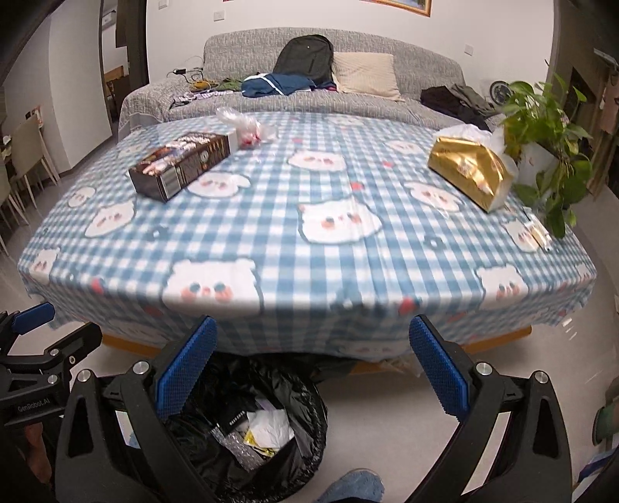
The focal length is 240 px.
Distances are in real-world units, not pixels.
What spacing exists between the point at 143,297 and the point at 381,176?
369mm

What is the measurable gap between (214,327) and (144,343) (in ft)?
1.058

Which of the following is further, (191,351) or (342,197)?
(342,197)

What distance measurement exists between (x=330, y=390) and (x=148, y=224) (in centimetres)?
55.7

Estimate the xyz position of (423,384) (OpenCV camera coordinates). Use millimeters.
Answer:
(310, 379, 556)

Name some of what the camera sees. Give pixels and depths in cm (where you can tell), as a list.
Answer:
- gold packet (470, 170): 33.6 cm
- dark brown box (182, 165): 28.9 cm
- grey sofa (367, 44)
- potted plant (542, 128)
- checkered tablecloth (310, 201): 30.0 cm
- crumpled clear plastic bag (244, 124)

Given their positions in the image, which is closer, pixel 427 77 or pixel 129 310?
pixel 129 310

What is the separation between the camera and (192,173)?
1.029ft

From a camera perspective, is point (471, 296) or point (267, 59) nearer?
point (471, 296)

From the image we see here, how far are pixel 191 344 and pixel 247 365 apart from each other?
331 mm

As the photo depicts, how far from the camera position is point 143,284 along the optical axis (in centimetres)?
19.5

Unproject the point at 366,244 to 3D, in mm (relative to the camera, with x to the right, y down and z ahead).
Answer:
(55, -8, 254)

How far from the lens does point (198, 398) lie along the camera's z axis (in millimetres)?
347

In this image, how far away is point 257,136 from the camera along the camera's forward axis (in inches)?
15.34

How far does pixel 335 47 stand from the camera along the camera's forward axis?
1.142 meters

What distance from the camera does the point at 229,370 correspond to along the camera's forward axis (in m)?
0.370

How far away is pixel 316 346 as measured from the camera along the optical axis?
0.297m

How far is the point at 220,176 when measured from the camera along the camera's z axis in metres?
0.335
